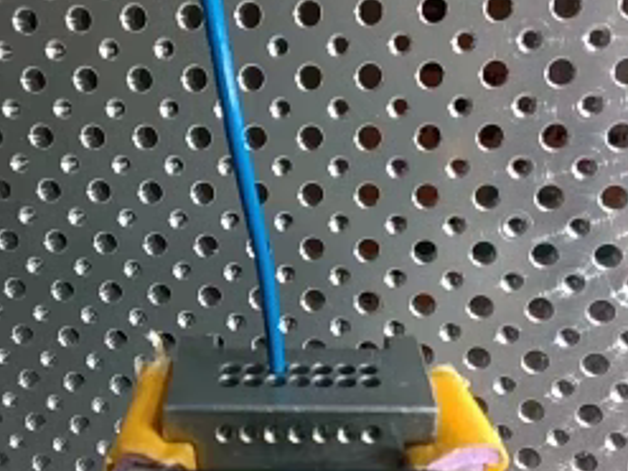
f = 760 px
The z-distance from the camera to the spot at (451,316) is twenty-eight centimetres.
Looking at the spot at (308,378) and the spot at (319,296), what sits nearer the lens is the spot at (308,378).
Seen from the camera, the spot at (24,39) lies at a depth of twenty-seven centimetres.
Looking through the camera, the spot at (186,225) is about twenty-eight centimetres away.
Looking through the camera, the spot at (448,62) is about twenty-five centimetres away.
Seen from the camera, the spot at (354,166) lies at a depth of twenty-seven centimetres.
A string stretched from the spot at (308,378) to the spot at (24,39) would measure twenty-one centimetres.
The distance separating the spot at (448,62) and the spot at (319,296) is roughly nine centimetres.
